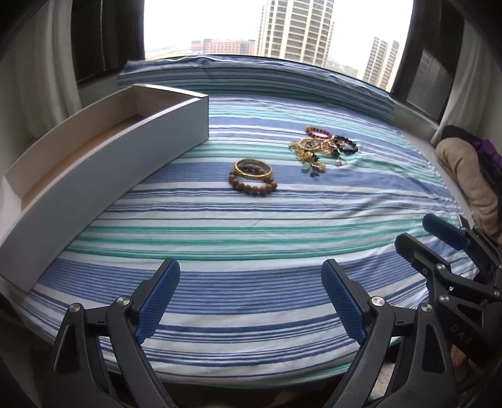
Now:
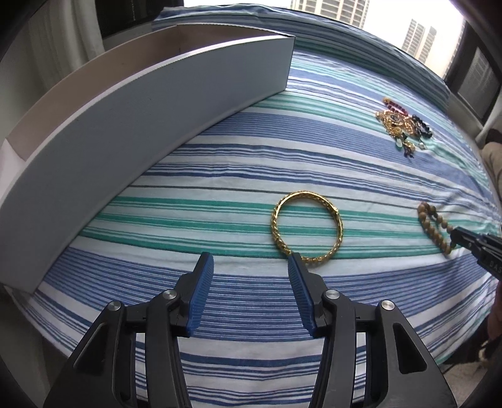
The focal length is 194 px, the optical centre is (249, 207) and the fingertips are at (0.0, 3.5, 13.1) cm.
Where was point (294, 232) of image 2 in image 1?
[189, 243]
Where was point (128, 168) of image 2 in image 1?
[94, 208]
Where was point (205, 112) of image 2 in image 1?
[141, 168]
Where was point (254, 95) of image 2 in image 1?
[180, 149]
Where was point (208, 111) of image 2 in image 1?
[143, 167]
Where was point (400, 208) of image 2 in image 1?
[291, 221]
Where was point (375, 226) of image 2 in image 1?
[258, 236]
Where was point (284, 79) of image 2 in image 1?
[205, 132]
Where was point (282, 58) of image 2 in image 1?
[200, 117]
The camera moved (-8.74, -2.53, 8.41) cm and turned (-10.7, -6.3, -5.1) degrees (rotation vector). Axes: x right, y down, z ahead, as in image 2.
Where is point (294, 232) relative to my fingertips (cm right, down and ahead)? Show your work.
Same point in image 1: (189, 243)
Lens distortion: small
Corrected for the turn = (189, 243) rotated by (10.7, 6.3, 5.1) degrees = (211, 202)
Shift in x = 211 - 294 = -83 px
Pixels from centre = 211 - 249 = -38 px
Depth = (focal length * move right - pixels from centre * move ahead) / shift = (194 * (-8.74) - (-38) * 8.41) / (-83) = (-1695.56 - (-319.58)) / (-83) = -1375.98 / (-83) = 16.6 cm
Right of the camera = (x - centre x) * depth / focal length = (294 - 249) * 16.6 / 194 = 3.9 cm
Down from the camera = (y - centre y) * depth / focal length = (232 - 207) * 16.6 / 194 = 2.1 cm
From the fingertips = (right, down, depth) - fingertips = (3.9, 2.1, 16.6) - (0.0, 3.5, 13.1) = (3.9, -1.4, 3.5) cm
Between the fingers? no
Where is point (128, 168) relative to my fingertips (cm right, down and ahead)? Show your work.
Same point in image 1: (94, 208)
Lens distortion: too large to triangulate
Depth by eye ≈ 15.7 cm
Right of the camera ≈ -11.7 cm
Down from the camera ≈ -3.7 cm
From the fingertips = (right, down, depth) - fingertips = (-11.7, -3.7, 15.7) - (0.0, 3.5, 13.1) = (-11.7, -7.2, 2.6) cm
Between the fingers? no
